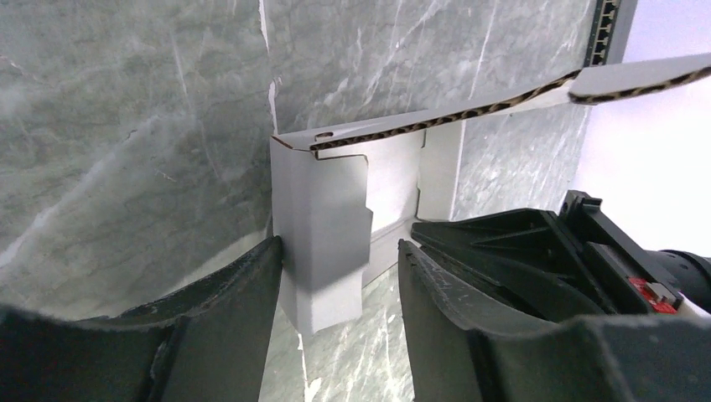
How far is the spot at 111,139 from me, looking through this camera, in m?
0.114 m or so.
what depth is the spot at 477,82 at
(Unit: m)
Somewhere near 0.274 m.
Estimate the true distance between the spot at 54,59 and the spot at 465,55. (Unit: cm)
The distance is about 23.1 cm.
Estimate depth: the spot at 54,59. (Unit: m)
Its depth is about 0.099 m.
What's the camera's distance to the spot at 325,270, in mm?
Around 146 mm.
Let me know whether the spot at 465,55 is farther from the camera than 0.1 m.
yes
